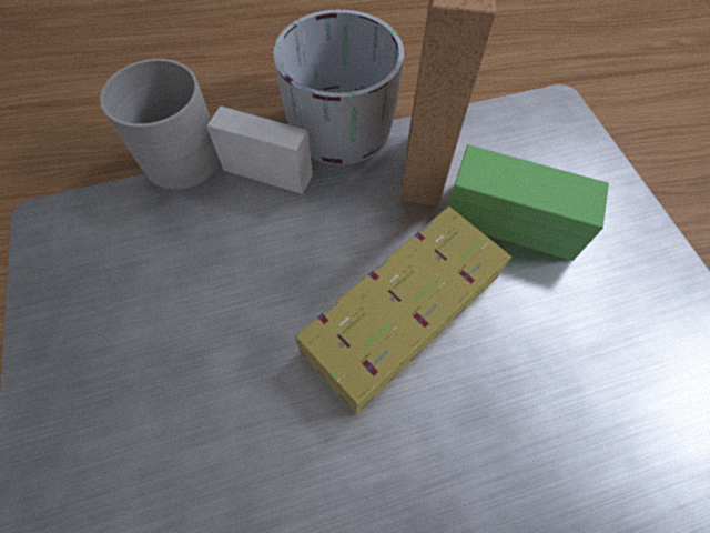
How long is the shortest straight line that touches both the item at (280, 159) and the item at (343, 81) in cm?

1.3 cm

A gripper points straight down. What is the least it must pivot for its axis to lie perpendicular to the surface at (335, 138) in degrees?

87 degrees

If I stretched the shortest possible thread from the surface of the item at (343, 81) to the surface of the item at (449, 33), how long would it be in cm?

1.4 cm

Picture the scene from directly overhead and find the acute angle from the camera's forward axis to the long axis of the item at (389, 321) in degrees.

46 degrees

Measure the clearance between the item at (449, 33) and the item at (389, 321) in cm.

2.7 cm

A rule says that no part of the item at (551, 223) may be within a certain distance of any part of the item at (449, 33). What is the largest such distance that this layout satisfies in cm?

0.7 cm

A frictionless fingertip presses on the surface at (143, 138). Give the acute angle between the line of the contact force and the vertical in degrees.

90 degrees

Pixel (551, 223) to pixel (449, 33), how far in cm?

17.0 cm

